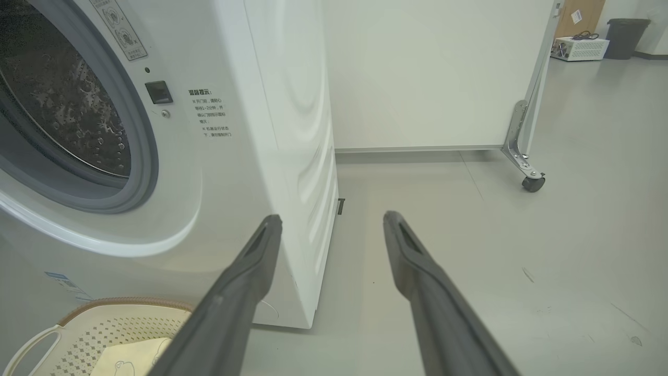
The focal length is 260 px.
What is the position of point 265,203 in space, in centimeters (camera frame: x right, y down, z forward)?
(-7.9, 1.9, 30.2)

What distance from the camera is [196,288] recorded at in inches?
17.51

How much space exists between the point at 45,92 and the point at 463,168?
1088 mm

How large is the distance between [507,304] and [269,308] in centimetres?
46.8

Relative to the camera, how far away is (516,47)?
73.0 centimetres

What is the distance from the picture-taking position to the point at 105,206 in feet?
1.249

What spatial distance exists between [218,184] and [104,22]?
0.586 feet

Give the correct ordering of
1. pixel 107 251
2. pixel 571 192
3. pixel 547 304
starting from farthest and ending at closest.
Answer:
pixel 571 192, pixel 547 304, pixel 107 251

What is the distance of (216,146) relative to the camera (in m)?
0.263

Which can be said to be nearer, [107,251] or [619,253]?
[107,251]

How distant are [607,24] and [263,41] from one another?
127.04 inches

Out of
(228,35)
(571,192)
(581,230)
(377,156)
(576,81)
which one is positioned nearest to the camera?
(228,35)

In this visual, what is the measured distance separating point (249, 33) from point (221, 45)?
0.043 metres

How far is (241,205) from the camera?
1.013 ft

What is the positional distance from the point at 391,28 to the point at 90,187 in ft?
2.568

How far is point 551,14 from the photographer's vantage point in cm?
67.6

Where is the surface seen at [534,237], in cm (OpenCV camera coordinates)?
(50.7, 12.8, 64.7)

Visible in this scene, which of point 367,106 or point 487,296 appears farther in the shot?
point 367,106

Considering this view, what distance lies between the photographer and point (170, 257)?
398mm

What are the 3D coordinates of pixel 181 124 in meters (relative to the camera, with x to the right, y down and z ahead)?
(-0.161, -0.066, 0.272)

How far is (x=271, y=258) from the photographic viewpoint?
0.091m

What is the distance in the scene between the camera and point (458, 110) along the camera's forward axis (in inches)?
33.34

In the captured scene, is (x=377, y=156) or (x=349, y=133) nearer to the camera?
(x=349, y=133)
